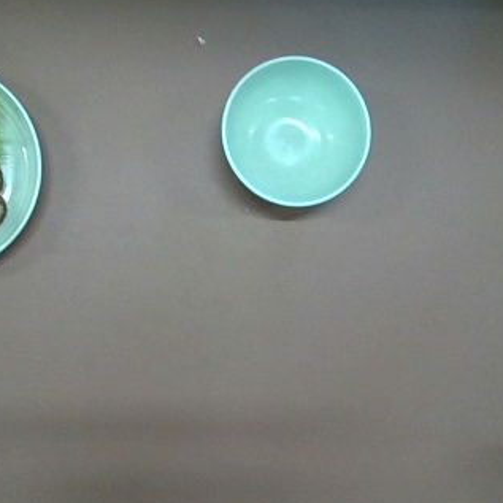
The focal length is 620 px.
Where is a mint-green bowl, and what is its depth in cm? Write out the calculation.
Location: (297, 116)
Edges: (296, 56), (296, 205)
Size in pixels = 205 − 56 = 149 px
Physical size ≈ 13.4 cm
Depth = focal length × physical size / size in pixels = 620 × 13.4 / 149 = 55.8 cm
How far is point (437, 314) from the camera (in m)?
0.612
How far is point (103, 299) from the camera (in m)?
0.601
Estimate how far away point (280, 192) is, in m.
0.582
